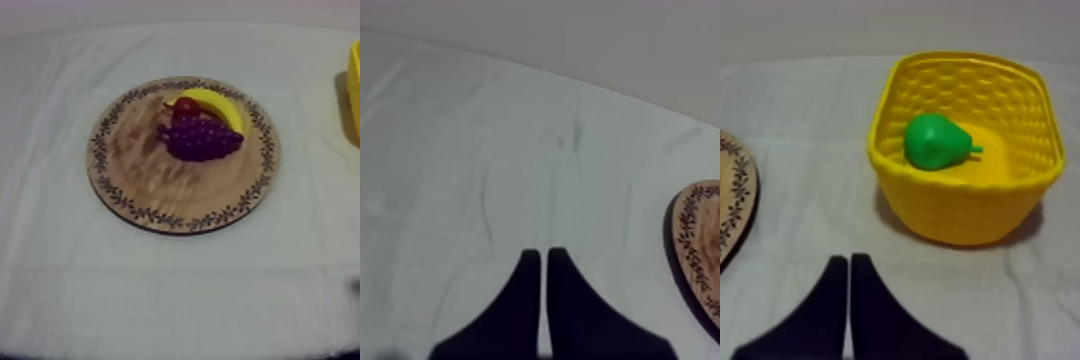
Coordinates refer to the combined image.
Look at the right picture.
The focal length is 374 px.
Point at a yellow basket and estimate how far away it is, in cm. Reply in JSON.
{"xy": [963, 206], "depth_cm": 29.4}
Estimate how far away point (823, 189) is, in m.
0.423
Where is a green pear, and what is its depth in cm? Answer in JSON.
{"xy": [937, 140], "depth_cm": 40.5}
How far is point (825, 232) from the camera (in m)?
0.382
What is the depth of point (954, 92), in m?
0.447
